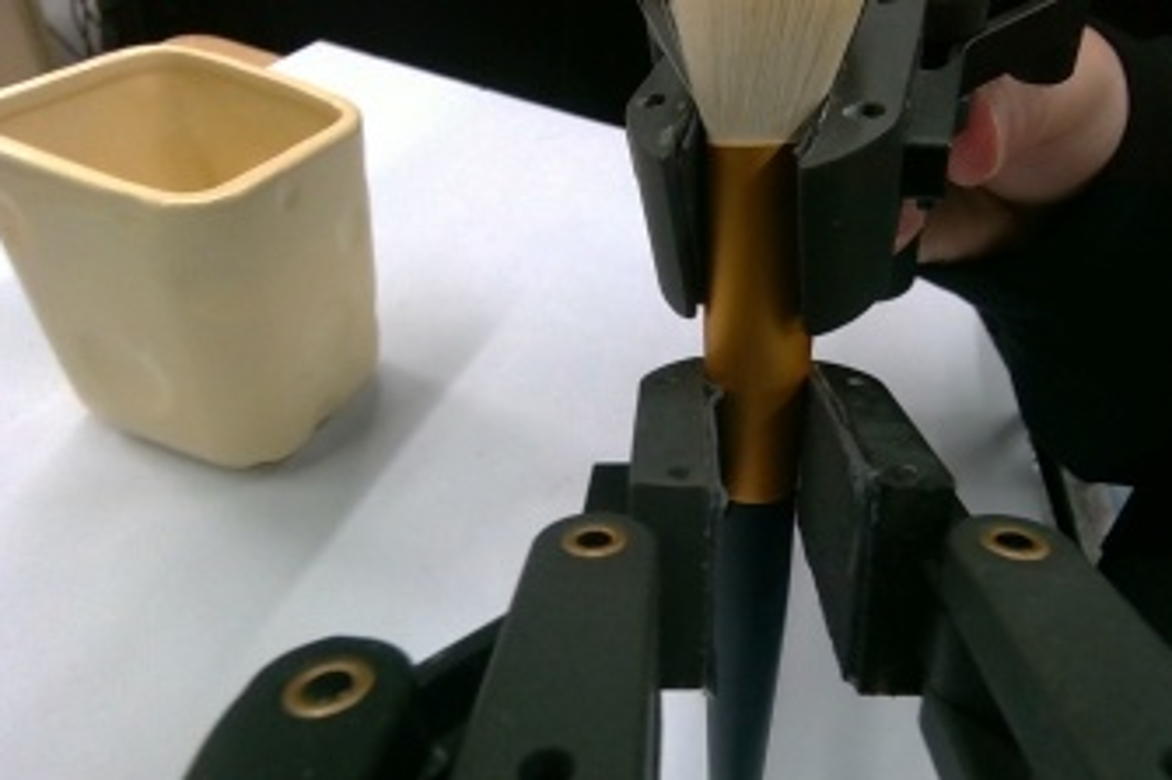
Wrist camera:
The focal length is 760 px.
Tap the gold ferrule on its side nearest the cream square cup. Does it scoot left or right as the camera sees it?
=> Right
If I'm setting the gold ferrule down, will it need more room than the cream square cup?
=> No
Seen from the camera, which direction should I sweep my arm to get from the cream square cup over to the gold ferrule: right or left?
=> Right
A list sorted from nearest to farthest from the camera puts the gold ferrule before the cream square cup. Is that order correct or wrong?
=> Correct
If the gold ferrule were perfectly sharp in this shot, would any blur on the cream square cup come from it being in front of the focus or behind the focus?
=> Behind the focus
